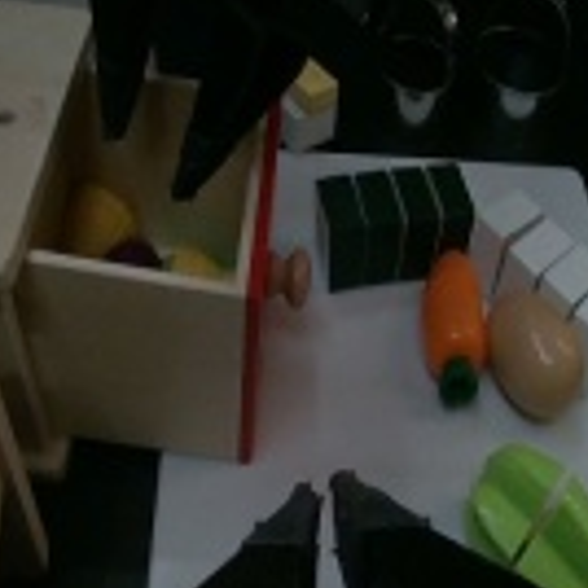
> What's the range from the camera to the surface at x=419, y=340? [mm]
approx. 367 mm
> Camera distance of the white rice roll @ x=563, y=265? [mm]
approx. 352 mm
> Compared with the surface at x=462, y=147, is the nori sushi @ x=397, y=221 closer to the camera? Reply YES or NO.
YES
